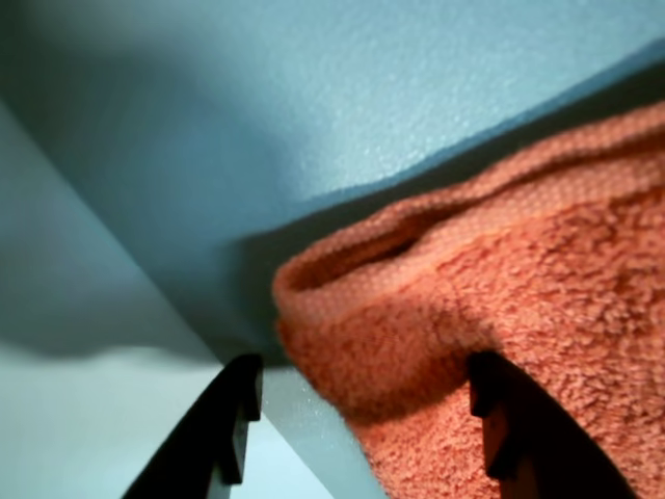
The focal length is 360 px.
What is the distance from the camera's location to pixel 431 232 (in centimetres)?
9.5

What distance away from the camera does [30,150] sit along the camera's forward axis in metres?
0.089

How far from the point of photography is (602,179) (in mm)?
87

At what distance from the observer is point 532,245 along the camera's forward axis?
98 mm

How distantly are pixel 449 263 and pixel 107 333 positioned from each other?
0.356ft

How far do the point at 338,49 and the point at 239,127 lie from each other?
2.8 centimetres

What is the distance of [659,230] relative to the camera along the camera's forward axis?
0.295ft

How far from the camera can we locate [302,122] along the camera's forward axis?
0.284 feet

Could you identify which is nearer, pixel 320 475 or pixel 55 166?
pixel 55 166

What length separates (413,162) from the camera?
0.091 m

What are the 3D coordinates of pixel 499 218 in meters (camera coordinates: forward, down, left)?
(0.094, -0.014, -0.051)

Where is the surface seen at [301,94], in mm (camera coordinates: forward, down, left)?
(83, -41, 0)

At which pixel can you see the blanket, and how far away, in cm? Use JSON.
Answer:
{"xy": [468, 343], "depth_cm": 11.0}

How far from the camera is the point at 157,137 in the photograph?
8.8 cm

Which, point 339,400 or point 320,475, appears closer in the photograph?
point 339,400

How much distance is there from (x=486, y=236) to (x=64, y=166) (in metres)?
0.112

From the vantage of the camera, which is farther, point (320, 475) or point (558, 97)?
point (320, 475)

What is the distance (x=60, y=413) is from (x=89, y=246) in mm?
78
